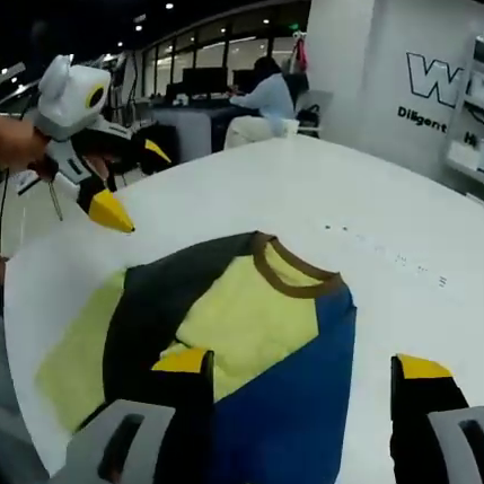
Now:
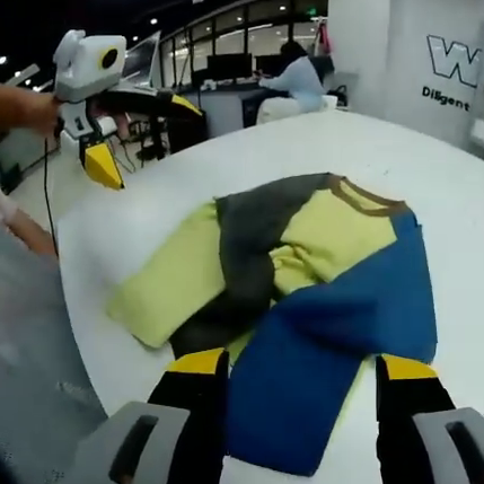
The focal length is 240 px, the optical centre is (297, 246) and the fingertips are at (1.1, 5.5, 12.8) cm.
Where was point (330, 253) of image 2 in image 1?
[228, 357]
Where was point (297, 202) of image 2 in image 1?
[207, 278]
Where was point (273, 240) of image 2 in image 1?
[168, 336]
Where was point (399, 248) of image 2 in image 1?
[320, 347]
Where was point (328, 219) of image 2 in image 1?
[239, 304]
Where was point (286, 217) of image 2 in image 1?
[188, 302]
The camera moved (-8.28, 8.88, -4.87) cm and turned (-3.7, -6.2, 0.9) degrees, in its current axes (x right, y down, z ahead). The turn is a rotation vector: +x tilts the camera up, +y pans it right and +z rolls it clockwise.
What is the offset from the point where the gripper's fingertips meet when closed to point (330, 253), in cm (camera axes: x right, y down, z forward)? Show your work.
In image 1: (228, 357)
Lens distortion: too large to triangulate
Depth ≈ 26.8 cm
Right of the camera = (x - centre x) · depth / focal length = (330 - 297) · 26.8 / 240 = 3.7 cm
Down from the camera = (y - centre y) · depth / focal length = (253 - 246) · 26.8 / 240 = 0.8 cm
Offset = (right, down, depth) - fingertips = (3.7, 0.8, 26.8) - (1.1, 5.5, 12.8) = (2.6, -4.7, 14.0) cm
Is that point where the fingertips would close? no
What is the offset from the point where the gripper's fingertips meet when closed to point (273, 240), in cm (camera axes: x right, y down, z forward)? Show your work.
In image 1: (168, 336)
Lens distortion: too large to triangulate
Depth ≈ 28.3 cm
Right of the camera = (x - centre x) · depth / focal length = (273 - 297) · 28.3 / 240 = -2.8 cm
Down from the camera = (y - centre y) · depth / focal length = (240 - 246) · 28.3 / 240 = -0.7 cm
Offset = (right, down, depth) - fingertips = (-2.8, -0.7, 28.3) - (1.1, 5.5, 12.8) = (-3.9, -6.2, 15.5) cm
Is that point where the fingertips would close? no
